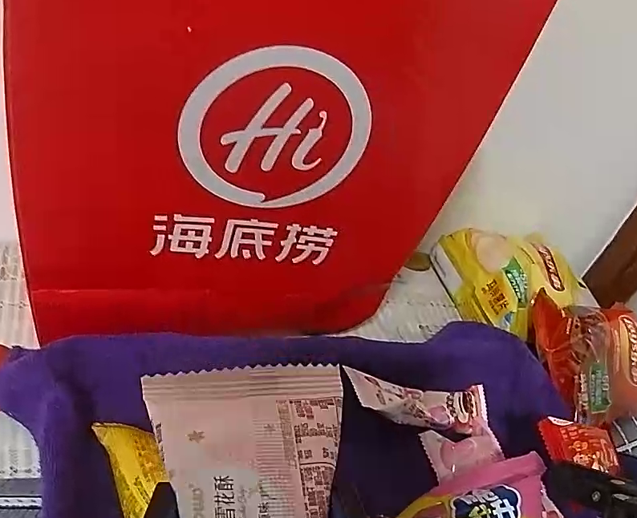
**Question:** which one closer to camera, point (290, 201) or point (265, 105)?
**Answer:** point (265, 105)

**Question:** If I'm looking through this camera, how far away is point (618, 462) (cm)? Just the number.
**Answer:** 23.2

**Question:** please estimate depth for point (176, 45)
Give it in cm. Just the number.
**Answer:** 16.6

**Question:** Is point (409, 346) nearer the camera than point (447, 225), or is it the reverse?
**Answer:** point (409, 346)

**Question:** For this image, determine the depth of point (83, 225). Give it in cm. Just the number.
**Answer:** 21.3

